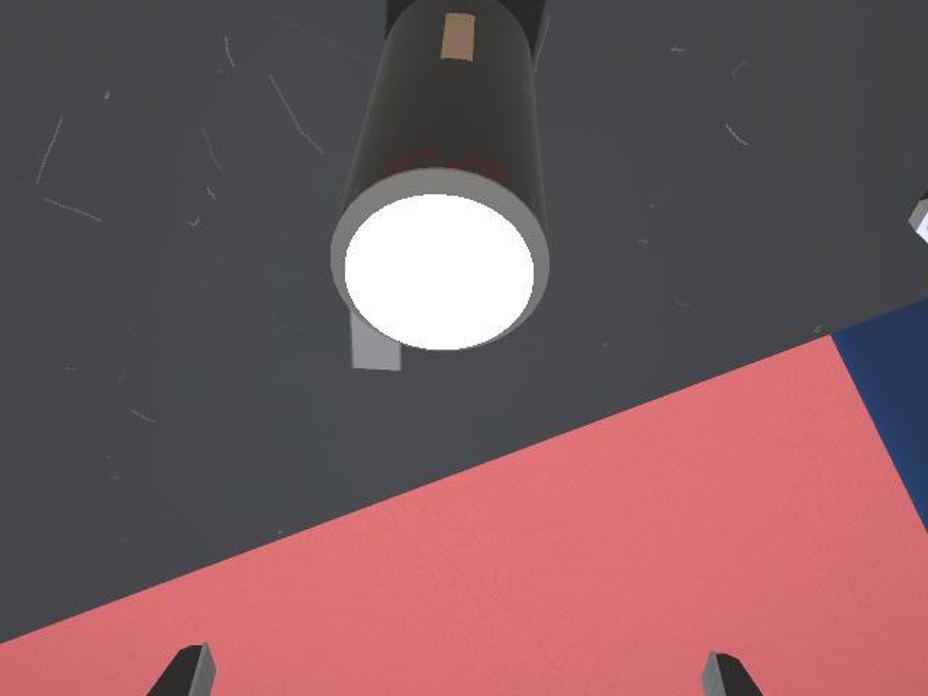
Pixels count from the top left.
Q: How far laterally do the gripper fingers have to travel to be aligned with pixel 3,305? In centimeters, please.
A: 21.3 cm left.
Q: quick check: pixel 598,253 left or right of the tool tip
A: Right.
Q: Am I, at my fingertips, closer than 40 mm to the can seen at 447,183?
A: No.
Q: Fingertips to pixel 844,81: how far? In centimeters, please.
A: 26.6 cm.
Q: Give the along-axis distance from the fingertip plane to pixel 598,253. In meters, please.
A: 0.231 m.
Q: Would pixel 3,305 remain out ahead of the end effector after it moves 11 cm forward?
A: Yes.
